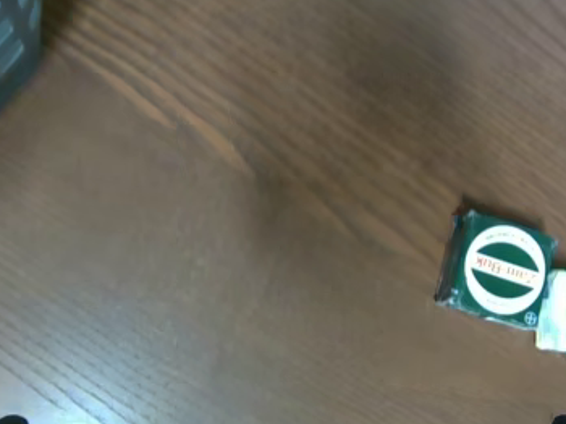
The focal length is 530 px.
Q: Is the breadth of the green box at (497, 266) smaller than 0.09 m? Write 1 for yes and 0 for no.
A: 1
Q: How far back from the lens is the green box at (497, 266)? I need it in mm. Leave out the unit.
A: 330
